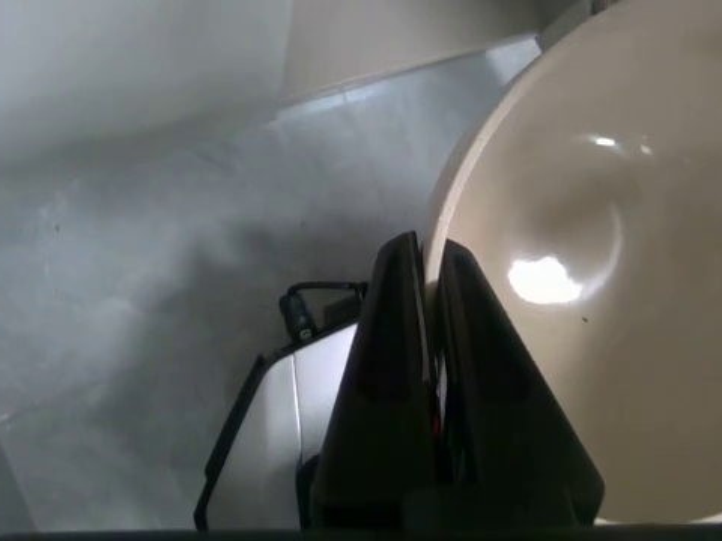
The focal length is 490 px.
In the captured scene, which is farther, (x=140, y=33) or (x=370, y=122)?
(x=370, y=122)

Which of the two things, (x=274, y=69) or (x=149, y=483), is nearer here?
(x=274, y=69)

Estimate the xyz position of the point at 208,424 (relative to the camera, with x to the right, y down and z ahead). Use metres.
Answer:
(-0.198, 0.202, 0.650)

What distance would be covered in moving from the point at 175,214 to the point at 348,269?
0.792 feet

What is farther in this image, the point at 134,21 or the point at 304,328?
the point at 304,328

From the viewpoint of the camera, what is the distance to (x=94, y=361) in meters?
0.621

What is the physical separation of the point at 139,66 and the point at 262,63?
0.103 m

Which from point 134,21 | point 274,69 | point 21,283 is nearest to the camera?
point 134,21

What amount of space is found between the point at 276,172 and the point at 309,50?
0.559ft

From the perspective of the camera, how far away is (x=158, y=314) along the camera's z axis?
0.642 meters

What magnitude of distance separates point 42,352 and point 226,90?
40.2 cm

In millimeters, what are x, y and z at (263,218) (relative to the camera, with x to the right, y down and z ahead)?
(-132, -71, 684)

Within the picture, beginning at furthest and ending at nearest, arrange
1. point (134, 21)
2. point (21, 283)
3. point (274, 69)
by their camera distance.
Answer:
1. point (21, 283)
2. point (274, 69)
3. point (134, 21)

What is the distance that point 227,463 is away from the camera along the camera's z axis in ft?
1.457

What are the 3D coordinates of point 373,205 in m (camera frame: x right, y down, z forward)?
(0.020, -0.096, 0.725)

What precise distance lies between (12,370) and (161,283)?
19.3 cm

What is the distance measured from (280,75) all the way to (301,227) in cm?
26.4

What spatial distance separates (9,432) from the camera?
0.597m

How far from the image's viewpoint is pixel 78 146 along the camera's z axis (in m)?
0.457

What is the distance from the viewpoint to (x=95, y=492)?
0.617m

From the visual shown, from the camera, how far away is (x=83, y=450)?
615 millimetres

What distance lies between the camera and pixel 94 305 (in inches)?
24.58

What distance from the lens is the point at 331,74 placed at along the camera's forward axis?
23.65 inches
